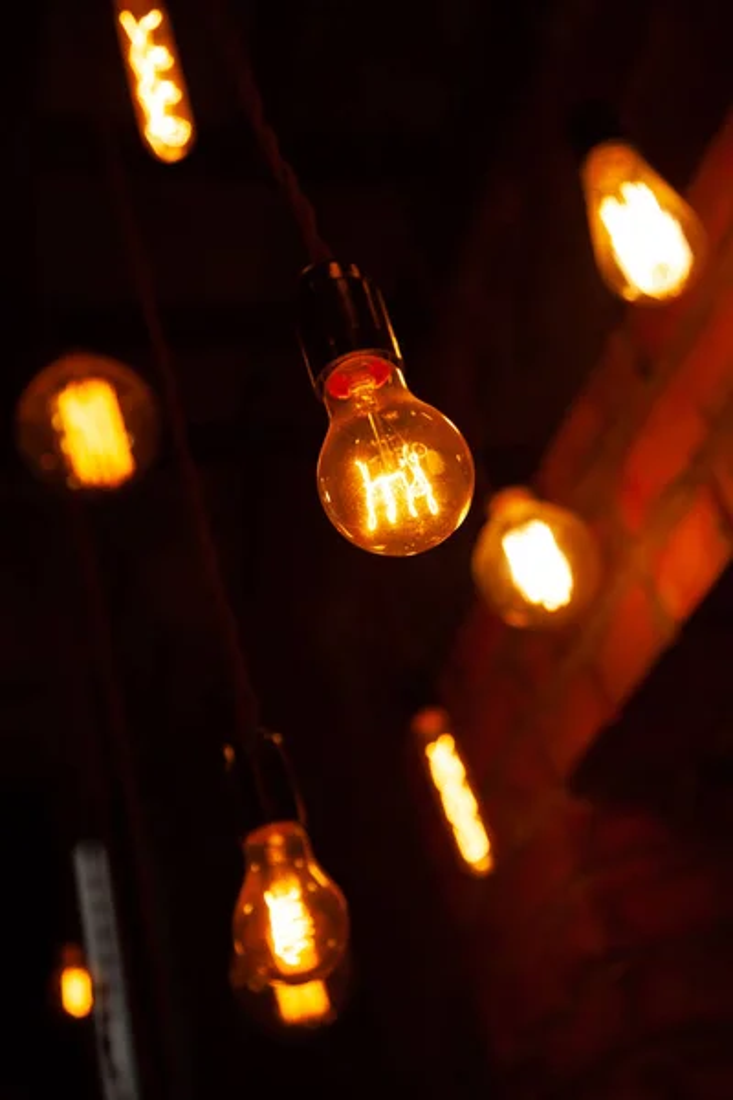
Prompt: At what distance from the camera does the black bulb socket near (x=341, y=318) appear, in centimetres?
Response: It's roughly 75.1 cm from the lens.

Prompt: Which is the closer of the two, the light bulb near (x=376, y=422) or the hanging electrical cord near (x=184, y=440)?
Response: the light bulb

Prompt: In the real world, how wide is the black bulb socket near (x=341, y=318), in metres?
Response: 0.039 m or so.

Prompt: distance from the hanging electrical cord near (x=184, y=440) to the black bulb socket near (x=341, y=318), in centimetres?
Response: Looks like 23.5 cm.

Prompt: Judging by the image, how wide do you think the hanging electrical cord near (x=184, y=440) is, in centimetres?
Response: I'd put it at 0.6 cm.

